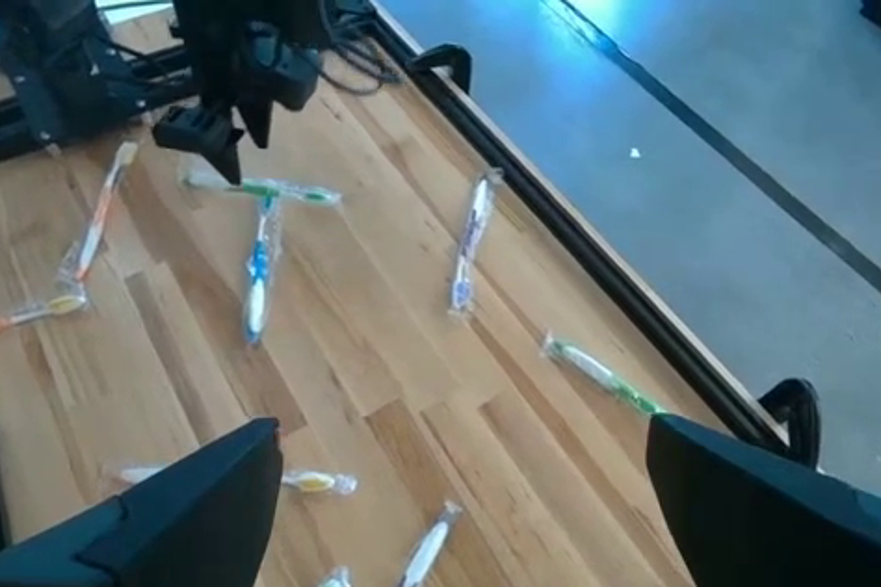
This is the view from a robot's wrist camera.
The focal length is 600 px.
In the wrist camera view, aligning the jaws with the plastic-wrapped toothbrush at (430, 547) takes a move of 3 mm left and 266 mm down.
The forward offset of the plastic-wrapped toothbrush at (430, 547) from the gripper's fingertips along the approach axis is 285 mm.
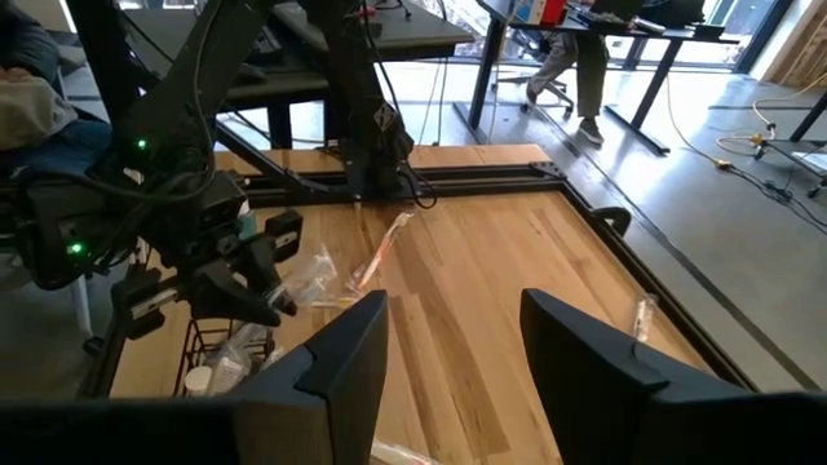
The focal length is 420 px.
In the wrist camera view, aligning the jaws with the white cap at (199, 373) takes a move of 204 mm left and 186 mm down.
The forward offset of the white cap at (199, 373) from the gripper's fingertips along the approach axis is 197 mm.
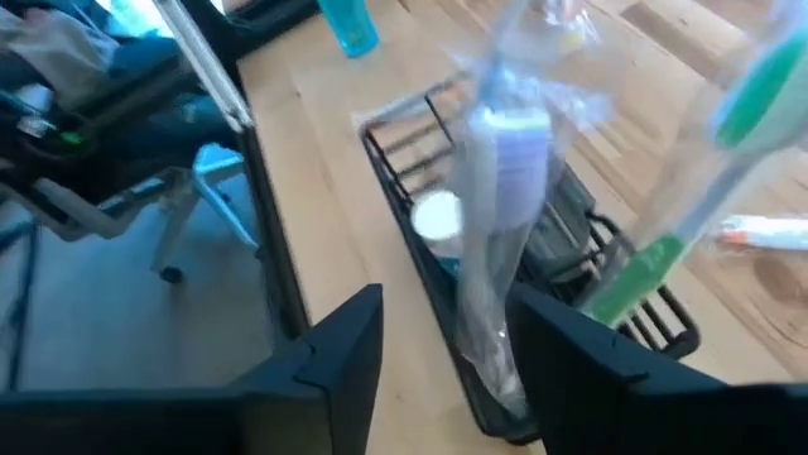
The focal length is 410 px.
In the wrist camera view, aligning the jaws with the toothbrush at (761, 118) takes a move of 57 mm right and 48 mm up.
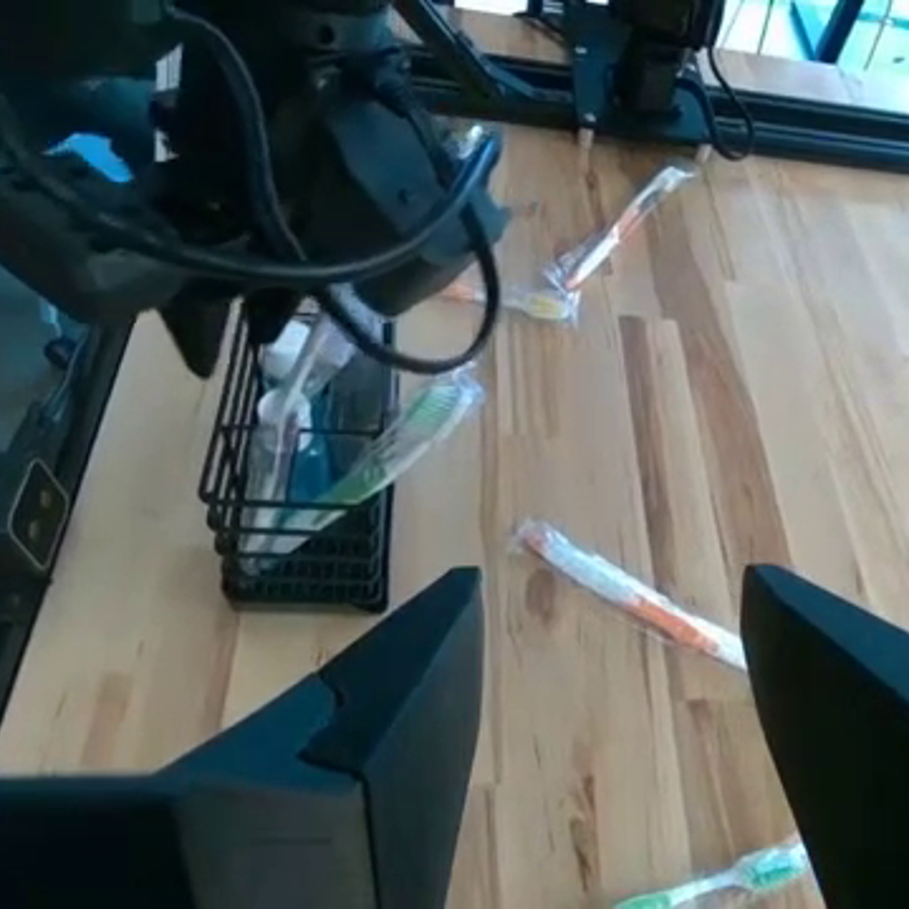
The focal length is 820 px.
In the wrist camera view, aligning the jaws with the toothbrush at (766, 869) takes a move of 89 mm right and 255 mm down.
